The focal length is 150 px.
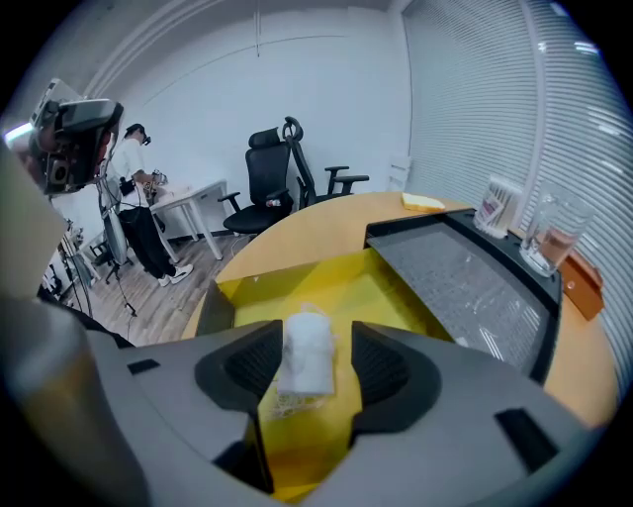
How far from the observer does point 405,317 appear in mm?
143

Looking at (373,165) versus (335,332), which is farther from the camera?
(373,165)

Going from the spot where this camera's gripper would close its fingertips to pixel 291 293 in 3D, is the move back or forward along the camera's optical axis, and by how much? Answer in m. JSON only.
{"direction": "forward", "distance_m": 0.074}

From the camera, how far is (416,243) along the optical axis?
157 mm

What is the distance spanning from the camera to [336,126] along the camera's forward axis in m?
1.20

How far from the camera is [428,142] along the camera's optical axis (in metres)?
0.85

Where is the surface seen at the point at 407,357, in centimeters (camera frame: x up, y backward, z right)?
(-4.6, -4.9, 3.8)

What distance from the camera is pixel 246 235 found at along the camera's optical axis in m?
1.84

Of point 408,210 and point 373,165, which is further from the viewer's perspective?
point 373,165

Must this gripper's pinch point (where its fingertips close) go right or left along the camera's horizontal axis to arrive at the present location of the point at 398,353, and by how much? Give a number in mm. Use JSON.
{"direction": "right", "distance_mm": 43}

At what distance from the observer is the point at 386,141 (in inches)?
49.30

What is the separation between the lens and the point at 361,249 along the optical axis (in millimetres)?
258

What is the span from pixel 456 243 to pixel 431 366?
18.4cm

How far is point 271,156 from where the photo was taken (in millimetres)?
1215

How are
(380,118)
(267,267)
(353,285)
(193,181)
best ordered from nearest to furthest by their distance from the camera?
1. (353,285)
2. (267,267)
3. (380,118)
4. (193,181)

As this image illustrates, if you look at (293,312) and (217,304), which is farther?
(293,312)

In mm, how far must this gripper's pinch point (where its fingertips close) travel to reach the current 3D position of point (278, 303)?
80

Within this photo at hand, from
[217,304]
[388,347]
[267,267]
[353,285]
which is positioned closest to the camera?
[388,347]

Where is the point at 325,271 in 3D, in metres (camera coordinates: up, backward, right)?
(-0.027, -0.176, 0.010)

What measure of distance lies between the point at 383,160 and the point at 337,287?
169.4 cm

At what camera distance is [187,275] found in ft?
4.13

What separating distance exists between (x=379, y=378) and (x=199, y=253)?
2.15 m

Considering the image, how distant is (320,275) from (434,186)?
4.190 feet

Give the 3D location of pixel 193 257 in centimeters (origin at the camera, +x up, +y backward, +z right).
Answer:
(-10.8, -151.5, -152.2)

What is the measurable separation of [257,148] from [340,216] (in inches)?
54.56

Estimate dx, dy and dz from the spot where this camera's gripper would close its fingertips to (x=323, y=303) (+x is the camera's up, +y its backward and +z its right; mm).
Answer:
(-12, -64, 15)

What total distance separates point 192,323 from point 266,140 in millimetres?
1537
